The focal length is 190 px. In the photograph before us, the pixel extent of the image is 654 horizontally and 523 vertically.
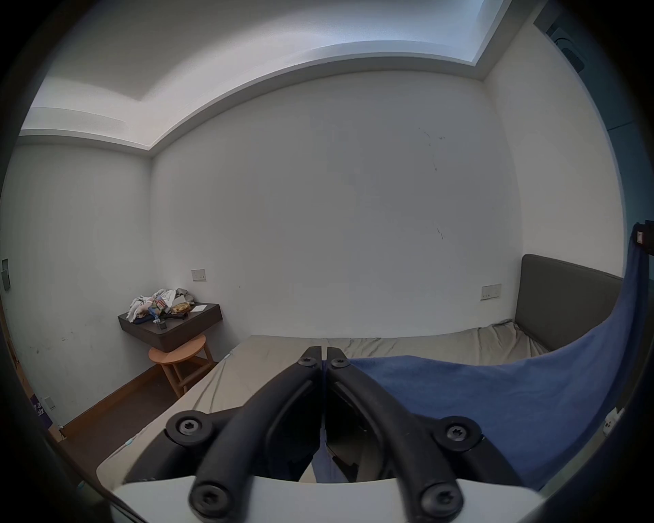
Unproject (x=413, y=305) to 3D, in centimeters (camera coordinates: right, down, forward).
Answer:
(52.6, 26.3, 110.2)

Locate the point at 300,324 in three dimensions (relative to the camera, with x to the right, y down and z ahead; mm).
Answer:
(-183, 422, 1271)

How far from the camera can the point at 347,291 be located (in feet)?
3.840

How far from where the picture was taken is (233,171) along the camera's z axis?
1.206 m

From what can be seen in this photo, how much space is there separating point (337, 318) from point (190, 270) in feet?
4.291

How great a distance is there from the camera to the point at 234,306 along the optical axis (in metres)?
1.368

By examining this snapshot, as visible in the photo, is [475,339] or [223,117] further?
[223,117]

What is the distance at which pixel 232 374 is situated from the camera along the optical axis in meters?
0.894

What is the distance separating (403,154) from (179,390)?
6.720 ft

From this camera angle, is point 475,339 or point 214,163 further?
point 214,163

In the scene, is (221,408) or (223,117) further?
(223,117)

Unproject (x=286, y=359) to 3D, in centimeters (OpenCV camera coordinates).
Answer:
(-24.0, 57.5, 104.3)

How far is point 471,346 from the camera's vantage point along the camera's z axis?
86.3cm

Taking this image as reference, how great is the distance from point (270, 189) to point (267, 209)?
0.134 m

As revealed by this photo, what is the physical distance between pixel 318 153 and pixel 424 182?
66.0 cm

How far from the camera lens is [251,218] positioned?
4.025ft

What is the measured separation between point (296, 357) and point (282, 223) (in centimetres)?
83.1

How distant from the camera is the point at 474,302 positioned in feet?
3.320

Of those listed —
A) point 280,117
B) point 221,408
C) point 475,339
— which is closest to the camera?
point 221,408

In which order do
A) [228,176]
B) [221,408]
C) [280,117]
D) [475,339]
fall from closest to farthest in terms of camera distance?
[221,408] → [475,339] → [280,117] → [228,176]

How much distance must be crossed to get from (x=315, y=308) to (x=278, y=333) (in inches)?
14.19

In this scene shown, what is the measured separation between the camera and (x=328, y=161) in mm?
1073

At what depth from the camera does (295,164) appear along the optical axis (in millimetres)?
1115
